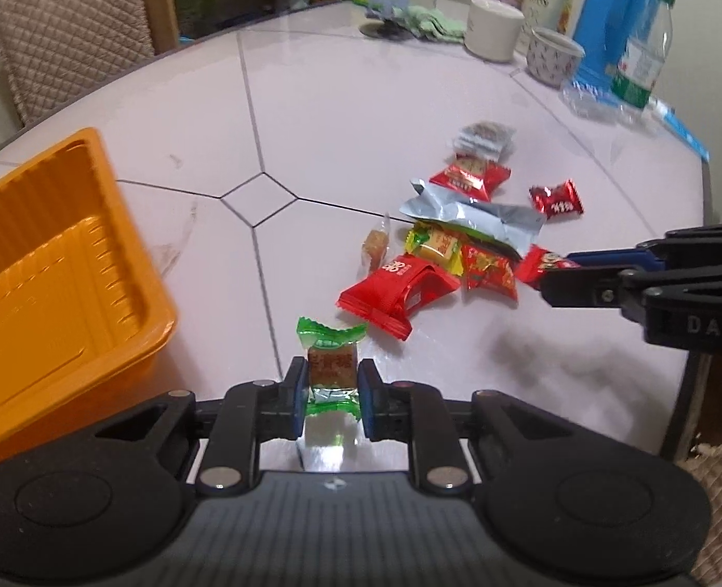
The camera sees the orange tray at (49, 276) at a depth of 23.2 centimeters.
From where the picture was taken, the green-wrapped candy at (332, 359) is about 15.1 centimeters away.
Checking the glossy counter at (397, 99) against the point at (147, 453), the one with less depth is the point at (147, 453).
